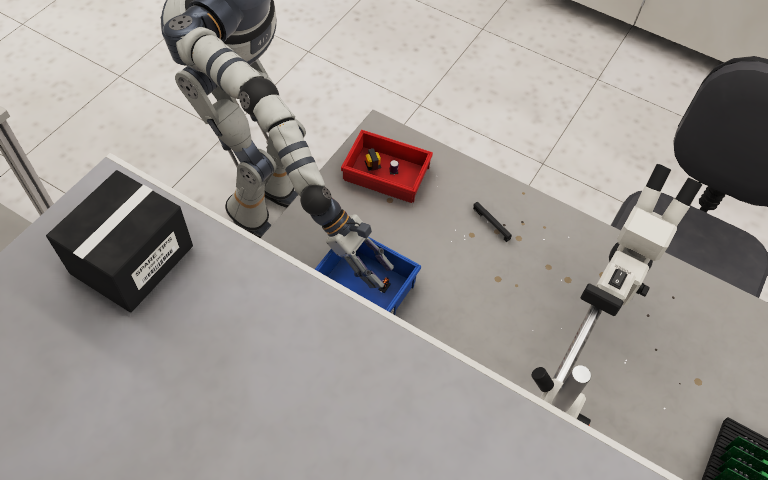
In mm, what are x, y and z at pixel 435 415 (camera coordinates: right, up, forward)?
(80, -274, 1139)

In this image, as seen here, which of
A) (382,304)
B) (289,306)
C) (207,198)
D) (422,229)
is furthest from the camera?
(207,198)

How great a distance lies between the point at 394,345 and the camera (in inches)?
47.30

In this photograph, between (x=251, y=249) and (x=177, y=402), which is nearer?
(x=177, y=402)

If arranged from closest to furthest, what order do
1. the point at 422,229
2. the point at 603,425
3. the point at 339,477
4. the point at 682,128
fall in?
the point at 339,477 → the point at 603,425 → the point at 422,229 → the point at 682,128

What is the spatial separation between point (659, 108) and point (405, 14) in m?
1.208

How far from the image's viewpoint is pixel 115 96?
3.021 m

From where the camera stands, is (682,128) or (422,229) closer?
(422,229)

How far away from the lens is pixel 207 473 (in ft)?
3.530

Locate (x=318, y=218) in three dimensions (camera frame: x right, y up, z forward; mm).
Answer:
(-144, 47, 1605)

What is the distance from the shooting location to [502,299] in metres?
1.726

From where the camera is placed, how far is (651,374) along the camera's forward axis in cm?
163.7

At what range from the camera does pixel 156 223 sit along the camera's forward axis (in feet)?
3.836

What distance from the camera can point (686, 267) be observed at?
1798 mm

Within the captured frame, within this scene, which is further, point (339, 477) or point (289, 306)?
point (289, 306)

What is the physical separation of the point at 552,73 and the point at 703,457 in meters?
2.048

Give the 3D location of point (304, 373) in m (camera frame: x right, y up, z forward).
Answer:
(-0.127, -0.214, 1.168)

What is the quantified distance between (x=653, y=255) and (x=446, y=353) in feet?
1.916

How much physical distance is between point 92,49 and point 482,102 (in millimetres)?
1700

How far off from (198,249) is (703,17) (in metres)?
2.595

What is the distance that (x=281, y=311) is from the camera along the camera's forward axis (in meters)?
1.227

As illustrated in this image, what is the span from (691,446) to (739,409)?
0.497ft

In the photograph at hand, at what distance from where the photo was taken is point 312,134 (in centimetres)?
295.3
